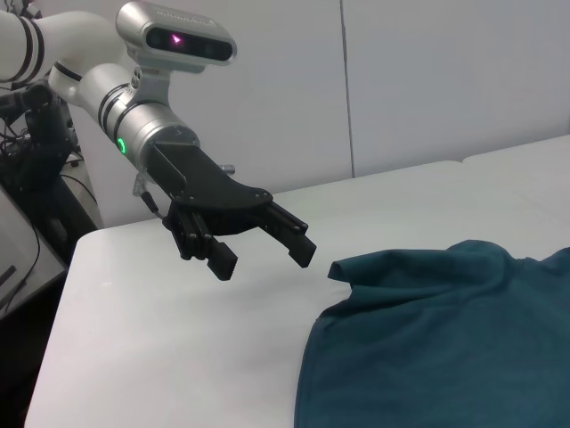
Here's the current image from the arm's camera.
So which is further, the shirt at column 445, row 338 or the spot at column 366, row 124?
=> The spot at column 366, row 124.
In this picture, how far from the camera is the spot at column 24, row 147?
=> 1.469 metres.
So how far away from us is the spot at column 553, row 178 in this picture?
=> 0.745 metres.
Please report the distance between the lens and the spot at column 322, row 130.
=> 0.809 metres.
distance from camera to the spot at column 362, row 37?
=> 0.759 metres.
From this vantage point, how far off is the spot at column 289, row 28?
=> 0.729 metres.
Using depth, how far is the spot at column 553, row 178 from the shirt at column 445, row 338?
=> 0.388 metres.
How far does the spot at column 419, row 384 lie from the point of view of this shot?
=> 0.425 metres.
